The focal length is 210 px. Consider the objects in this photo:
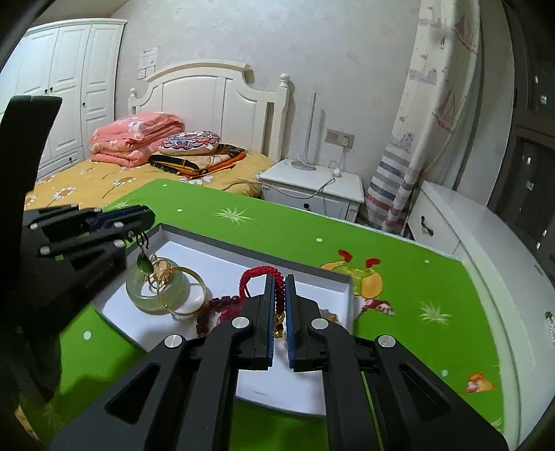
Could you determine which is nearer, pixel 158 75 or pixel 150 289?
pixel 150 289

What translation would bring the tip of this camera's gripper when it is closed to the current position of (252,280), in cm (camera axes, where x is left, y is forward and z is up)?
(3.5, 13.5, -2.8)

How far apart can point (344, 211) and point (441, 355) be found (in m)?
0.863

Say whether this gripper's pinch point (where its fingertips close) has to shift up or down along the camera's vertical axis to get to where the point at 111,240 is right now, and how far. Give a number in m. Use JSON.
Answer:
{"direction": "up", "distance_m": 0.029}

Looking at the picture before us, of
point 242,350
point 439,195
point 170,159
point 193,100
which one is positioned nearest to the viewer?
point 242,350

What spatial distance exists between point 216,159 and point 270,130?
0.425m

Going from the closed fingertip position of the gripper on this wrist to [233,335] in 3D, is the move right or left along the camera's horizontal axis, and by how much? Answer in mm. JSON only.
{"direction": "left", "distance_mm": 17}

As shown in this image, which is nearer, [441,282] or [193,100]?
[441,282]

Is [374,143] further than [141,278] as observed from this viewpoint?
Yes

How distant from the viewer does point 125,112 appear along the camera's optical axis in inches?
60.35

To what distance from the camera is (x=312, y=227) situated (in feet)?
1.284

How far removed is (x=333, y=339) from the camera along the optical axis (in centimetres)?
6.7

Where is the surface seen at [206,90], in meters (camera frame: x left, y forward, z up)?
(0.511, 1.217, 0.981)

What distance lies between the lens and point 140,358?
15.2 centimetres

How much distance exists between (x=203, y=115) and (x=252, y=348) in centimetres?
162.3

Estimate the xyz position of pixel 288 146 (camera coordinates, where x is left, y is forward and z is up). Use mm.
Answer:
(-58, 1317, 537)

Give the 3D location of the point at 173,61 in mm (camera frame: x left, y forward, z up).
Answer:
(858, 1181, 1361)

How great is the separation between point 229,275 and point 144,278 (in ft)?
0.372

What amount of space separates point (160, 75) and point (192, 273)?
6.096 feet

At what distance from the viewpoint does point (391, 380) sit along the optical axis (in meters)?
0.045

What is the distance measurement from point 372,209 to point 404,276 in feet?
2.483

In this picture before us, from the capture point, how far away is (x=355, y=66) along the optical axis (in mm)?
932

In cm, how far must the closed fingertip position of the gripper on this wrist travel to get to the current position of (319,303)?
13.6

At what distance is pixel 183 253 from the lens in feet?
0.946

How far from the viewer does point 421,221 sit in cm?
62.3

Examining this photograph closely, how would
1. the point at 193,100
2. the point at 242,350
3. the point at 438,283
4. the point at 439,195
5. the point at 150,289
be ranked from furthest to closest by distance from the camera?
the point at 193,100, the point at 439,195, the point at 438,283, the point at 150,289, the point at 242,350

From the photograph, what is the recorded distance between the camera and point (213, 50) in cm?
108.3
